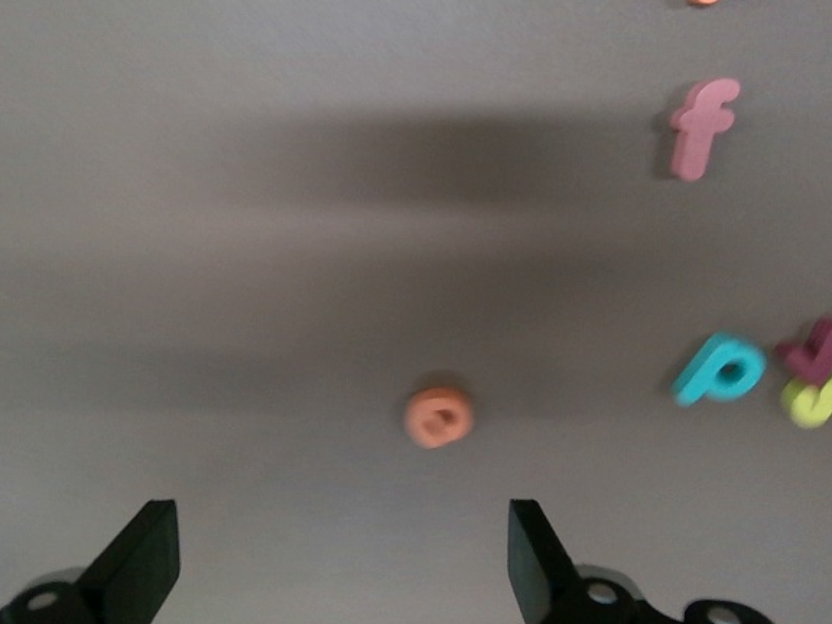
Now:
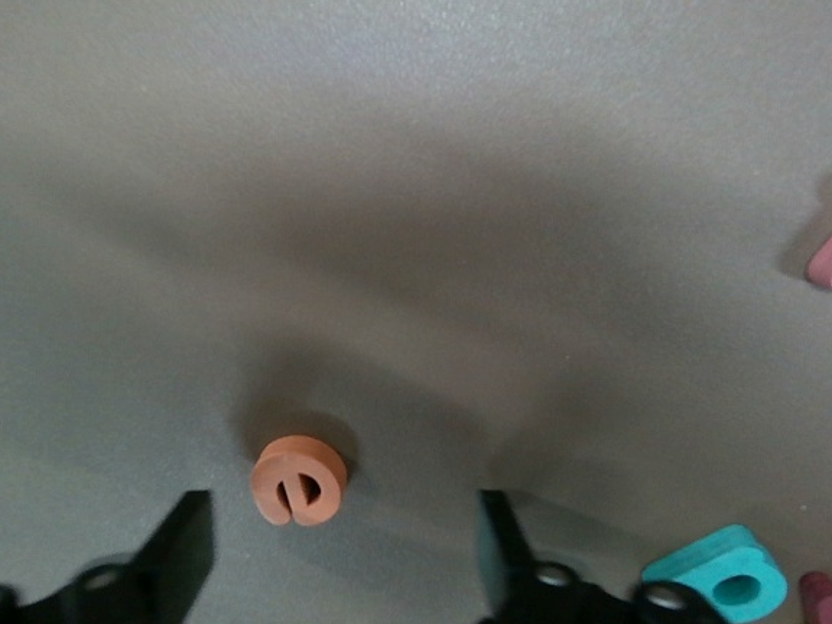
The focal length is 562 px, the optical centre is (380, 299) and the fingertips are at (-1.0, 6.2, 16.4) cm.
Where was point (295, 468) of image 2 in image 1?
[429, 409]
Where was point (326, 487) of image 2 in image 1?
[453, 412]
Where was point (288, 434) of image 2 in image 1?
[416, 392]
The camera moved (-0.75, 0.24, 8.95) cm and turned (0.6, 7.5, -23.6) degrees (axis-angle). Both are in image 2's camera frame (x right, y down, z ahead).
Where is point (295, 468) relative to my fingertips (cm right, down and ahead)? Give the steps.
Match in image 1: (429, 409)
Lens distortion: small
Without the rotation = (429, 409) rotated by (-0.6, -7.5, 23.6) degrees = (308, 411)
Parallax in y = 411 - 468 = -57 px
Pixels from centre = 411 - 299 = 112 px
Depth = (focal length × move down - pixels from centre × move ahead) / parallax = (562 × 0.24 - 112 × 8.95) / (-57) = (134.88 - 1002.4) / (-57) = -867.52 / (-57) = 15.2 cm
Right of the camera = (x - centre x) × depth / focal length = (295 - 380) × 15.2 / 562 = -2.3 cm
Down from the camera = (y - centre y) × depth / focal length = (468 - 299) × 15.2 / 562 = 4.6 cm
From the fingertips = (right, down, depth) - fingertips = (-2.3, 4.6, 15.2) - (-1.0, 6.2, 16.4) = (-1.3, -1.6, -1.2) cm
Would closing now pinch that exact spot? maybe
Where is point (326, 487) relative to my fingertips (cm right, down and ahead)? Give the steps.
Match in image 1: (453, 412)
Lens distortion: small
Without the rotation = (453, 412) rotated by (-0.6, -7.5, 23.6) degrees = (329, 422)
Parallax in y = 422 - 487 = -65 px
Pixels from centre = 422 - 299 = 123 px
Depth = (focal length × move down - pixels from centre × move ahead) / parallax = (562 × 0.24 - 123 × 8.95) / (-65) = (134.88 - 1100.85) / (-65) = -965.97 / (-65) = 14.9 cm
Right of the camera = (x - centre x) × depth / focal length = (326 - 380) × 14.9 / 562 = -1.4 cm
Down from the camera = (y - centre y) × depth / focal length = (487 - 299) × 14.9 / 562 = 5.0 cm
From the fingertips = (right, down, depth) - fingertips = (-1.4, 5.0, 14.9) - (-1.0, 6.2, 16.4) = (-0.4, -1.2, -1.5) cm
Would closing now pinch that exact spot? maybe
